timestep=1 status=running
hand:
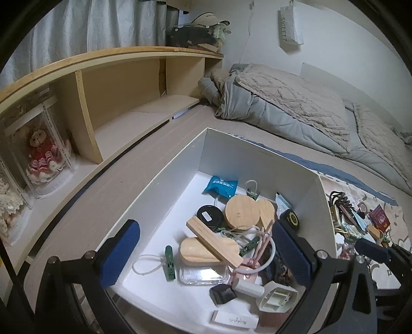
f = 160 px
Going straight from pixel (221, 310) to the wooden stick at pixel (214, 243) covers 11.0 cm.
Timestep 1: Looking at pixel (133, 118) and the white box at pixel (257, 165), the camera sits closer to the white box at pixel (257, 165).
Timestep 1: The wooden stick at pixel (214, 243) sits 20.1 cm from the camera.
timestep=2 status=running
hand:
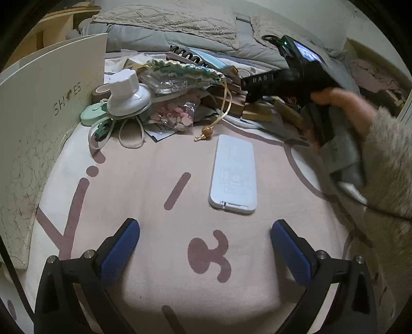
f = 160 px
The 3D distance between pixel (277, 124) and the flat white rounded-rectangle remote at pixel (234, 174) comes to 13.7 cm.
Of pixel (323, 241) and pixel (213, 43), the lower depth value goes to pixel (323, 241).
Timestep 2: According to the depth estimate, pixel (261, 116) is 20.2 cm from the camera.
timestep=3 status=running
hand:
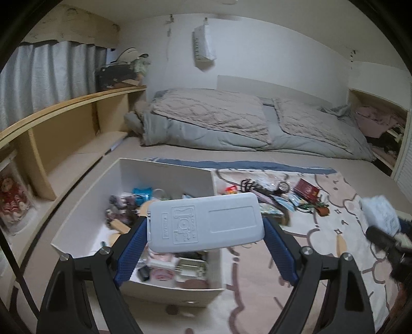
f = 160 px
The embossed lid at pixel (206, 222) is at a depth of 10.4 cm.
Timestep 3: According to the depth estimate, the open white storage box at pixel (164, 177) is 42.1 cm from the camera.
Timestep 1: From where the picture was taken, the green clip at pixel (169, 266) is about 19.3 cm away.
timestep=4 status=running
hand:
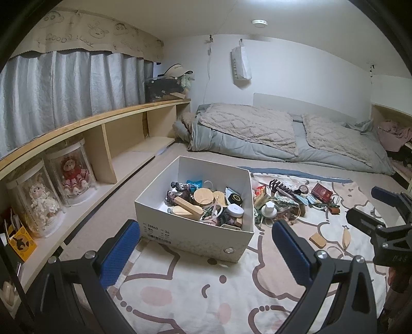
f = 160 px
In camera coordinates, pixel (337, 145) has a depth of 83.9 cm.
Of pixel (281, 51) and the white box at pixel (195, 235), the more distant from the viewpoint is pixel (281, 51).
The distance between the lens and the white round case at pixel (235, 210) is 44.4 cm.
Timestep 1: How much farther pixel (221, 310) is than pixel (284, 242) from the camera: 8.0 cm.
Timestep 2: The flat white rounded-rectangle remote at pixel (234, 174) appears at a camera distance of 13.7 cm.
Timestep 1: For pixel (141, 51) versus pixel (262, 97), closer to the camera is pixel (141, 51).
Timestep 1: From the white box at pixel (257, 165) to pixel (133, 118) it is 52.6 cm.
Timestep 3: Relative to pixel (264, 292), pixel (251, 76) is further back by 78.9 cm.
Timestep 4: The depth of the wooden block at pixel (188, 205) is 43.2 cm.
